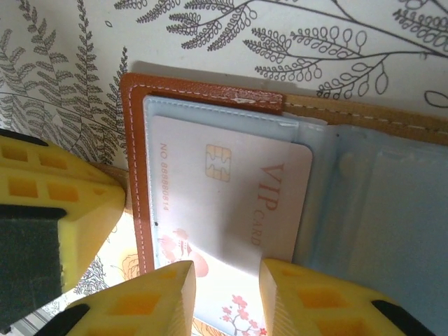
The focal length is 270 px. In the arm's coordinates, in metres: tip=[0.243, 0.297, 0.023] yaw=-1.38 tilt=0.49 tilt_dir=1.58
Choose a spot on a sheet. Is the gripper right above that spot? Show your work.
Sheet: pixel (234, 311)
Where the gripper would land: (237, 261)
Offset right in the image: about -0.003 m
Offset up in the image: about -0.029 m
Image right, in the arm's axes = (cos(yaw), sin(yaw)) = (cos(-1.38), sin(-1.38)) = (0.190, -0.982)
Image up, in the arm's axes = (-sin(yaw), cos(yaw)) = (0.982, 0.190)
Move = offset right * image right + offset up * image up = -0.003 * (0.190, -0.982) + (-0.029) * (0.982, 0.190) = (-0.029, -0.003) m
New position = tip + move = (0.243, 0.297) + (-0.029, -0.003) = (0.214, 0.294) m
Length of the move = sqrt((-0.029)^2 + (-0.003)^2) = 0.029 m
Lined up (within 0.02 m)? 0.029 >= 0.02, so no
